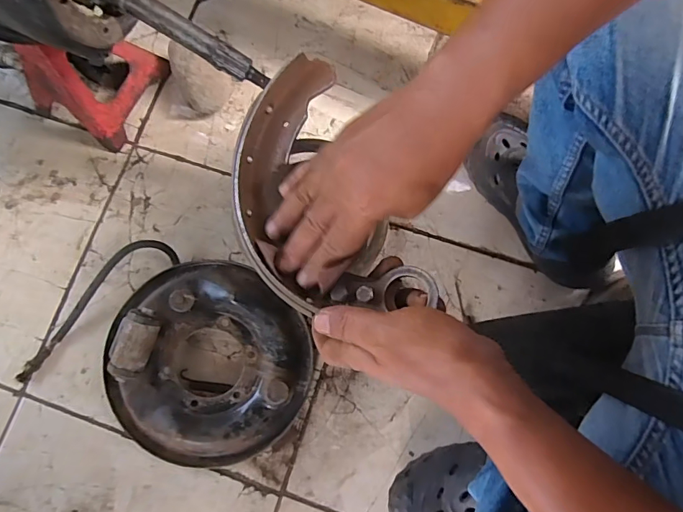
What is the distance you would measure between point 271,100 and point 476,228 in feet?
1.348

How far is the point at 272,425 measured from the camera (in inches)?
24.27

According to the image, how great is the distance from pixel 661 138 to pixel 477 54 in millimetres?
168

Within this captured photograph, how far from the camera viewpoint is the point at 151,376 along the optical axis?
0.609 m

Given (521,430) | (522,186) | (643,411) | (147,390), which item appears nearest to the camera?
(521,430)

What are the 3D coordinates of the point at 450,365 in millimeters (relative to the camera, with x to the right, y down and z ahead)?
(61, 61, 247)

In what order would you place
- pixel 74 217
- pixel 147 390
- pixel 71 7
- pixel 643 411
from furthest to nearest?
pixel 74 217, pixel 147 390, pixel 71 7, pixel 643 411

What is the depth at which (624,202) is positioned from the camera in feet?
1.176

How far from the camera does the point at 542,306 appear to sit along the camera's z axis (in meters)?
0.625

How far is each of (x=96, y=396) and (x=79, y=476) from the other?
10.8 centimetres

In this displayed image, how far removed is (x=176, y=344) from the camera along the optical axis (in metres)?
0.618

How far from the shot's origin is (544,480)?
22.2cm

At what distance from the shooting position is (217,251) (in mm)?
680

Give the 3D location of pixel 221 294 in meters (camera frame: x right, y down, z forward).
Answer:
(-0.162, 0.052, 0.613)

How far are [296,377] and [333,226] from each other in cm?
37.6

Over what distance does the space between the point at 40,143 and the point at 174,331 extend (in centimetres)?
39.9

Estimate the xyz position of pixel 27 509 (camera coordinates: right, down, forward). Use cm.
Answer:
(-42.9, 34.8, 63.1)

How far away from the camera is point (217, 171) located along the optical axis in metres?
0.708

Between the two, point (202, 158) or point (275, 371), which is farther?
point (202, 158)

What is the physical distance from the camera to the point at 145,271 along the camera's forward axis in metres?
0.688

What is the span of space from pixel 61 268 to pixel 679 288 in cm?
77.2

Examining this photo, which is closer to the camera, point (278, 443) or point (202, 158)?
point (278, 443)

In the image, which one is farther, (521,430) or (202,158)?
(202,158)
